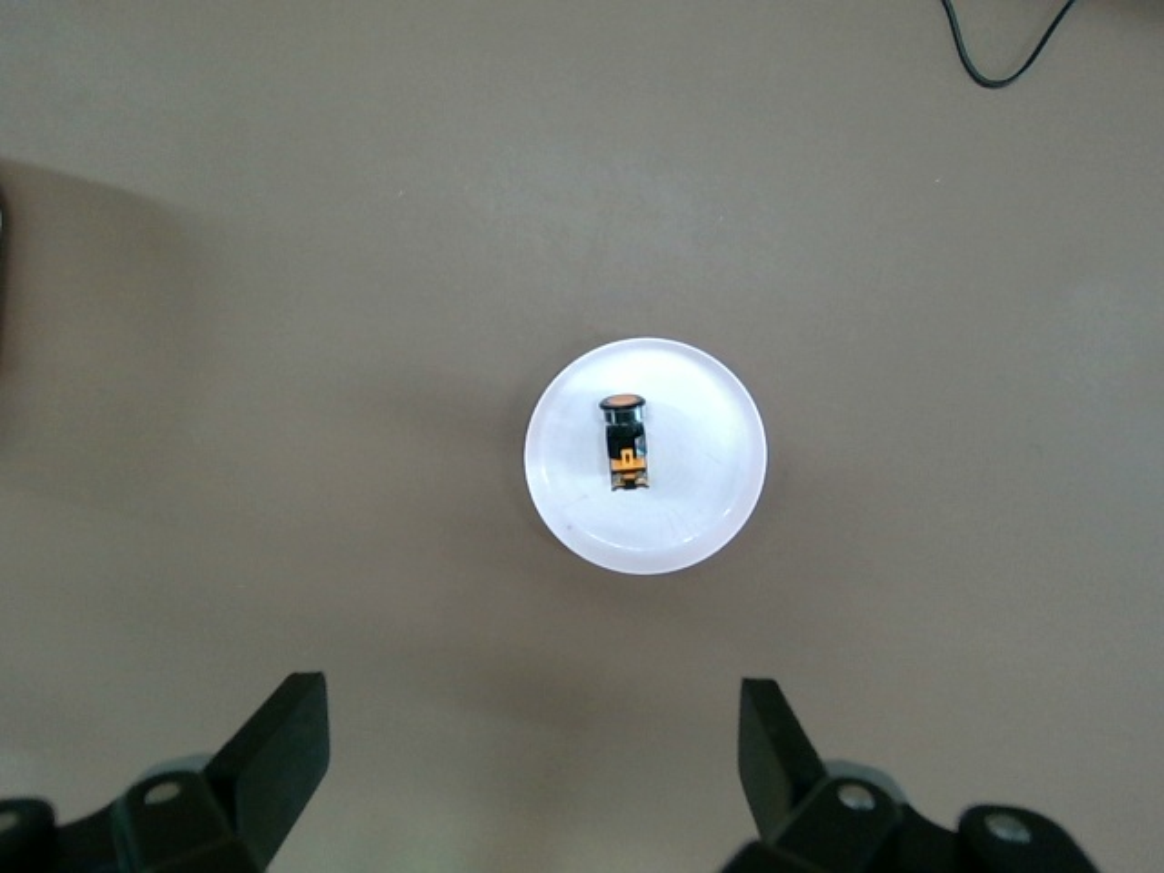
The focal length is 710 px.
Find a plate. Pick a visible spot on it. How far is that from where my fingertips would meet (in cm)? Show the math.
Where the fingertips would meet: pixel (540, 695), depth: about 16.4 cm
Plate: pixel (701, 417), depth: about 54.3 cm
Ahead = object depth - fingertip depth = 54.3 - 16.4 = 37.9 cm
Right of the fingertips: about 9.9 cm
Down from the fingertips: about -7.7 cm
Total distance = sqrt(ahead^2 + right^2 + down^2) = sqrt(37.9^2 + 9.9^2 + (-7.7)^2) = 39.9 cm
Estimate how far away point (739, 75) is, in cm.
50.4
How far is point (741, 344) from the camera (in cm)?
53.9
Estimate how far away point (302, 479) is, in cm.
57.1
